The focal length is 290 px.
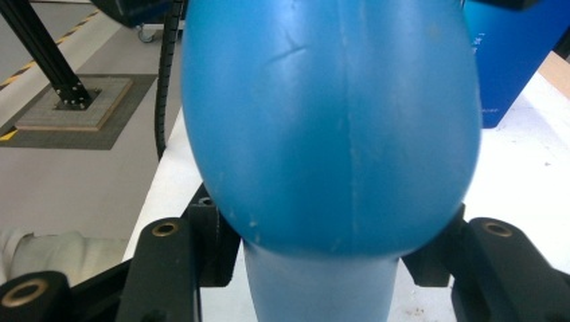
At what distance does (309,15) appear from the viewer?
4.6 cm

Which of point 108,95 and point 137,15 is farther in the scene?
point 108,95

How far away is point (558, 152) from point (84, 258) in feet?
1.829

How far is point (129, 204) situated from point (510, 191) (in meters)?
1.170

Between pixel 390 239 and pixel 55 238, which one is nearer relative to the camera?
pixel 390 239

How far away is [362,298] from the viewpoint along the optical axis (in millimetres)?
80

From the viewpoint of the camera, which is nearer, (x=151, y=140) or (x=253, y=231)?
(x=253, y=231)

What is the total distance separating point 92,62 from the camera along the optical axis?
1884mm

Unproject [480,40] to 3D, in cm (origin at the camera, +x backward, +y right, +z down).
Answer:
(-25.9, 17.7, -10.9)

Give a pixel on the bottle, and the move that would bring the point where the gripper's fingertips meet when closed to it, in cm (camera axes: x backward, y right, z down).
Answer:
(330, 133), offset (6.4, -0.1, -1.3)

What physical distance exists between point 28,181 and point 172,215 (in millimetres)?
1330

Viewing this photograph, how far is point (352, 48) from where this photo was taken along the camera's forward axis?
47 millimetres

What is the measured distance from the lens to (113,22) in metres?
2.333

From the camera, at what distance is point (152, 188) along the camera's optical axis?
292 mm

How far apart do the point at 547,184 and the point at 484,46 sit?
0.487 ft

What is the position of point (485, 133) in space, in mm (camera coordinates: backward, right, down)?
(-332, 232, -33)

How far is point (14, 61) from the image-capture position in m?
1.865

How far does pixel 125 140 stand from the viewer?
1.360 meters
